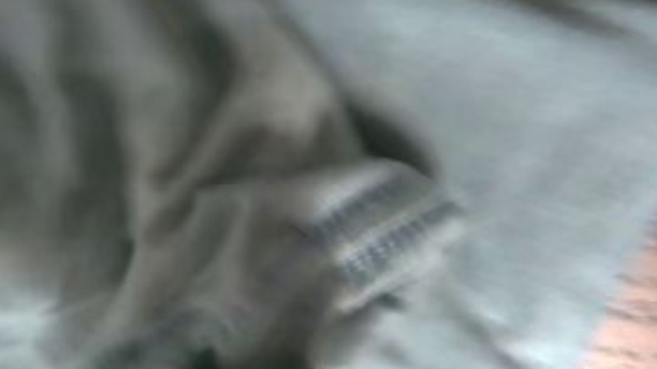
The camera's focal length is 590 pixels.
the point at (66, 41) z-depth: 112 millimeters.
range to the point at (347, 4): 112 millimeters.
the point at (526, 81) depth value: 117 millimeters.
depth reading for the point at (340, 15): 113 millimeters.
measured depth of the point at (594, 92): 119 millimeters.
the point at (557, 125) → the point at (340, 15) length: 47 millimeters.
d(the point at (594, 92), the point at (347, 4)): 50 millimeters.
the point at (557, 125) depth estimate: 120 millimeters.
